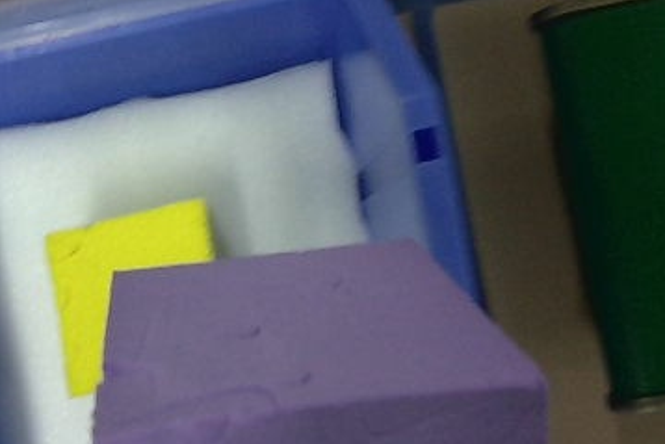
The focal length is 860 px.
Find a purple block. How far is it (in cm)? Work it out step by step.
Position in the image: (318, 422)
Opposite edges: (95, 431), (547, 431)
Span in pixels = 547 - 95 = 452 px
Physical span: about 5.8 cm
Distance = focal length * physical span / span in pixels = 860 * 5.8 / 452 = 11.0 cm
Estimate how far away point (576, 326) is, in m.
0.394
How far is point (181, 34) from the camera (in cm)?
34.9
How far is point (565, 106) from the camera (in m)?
0.342
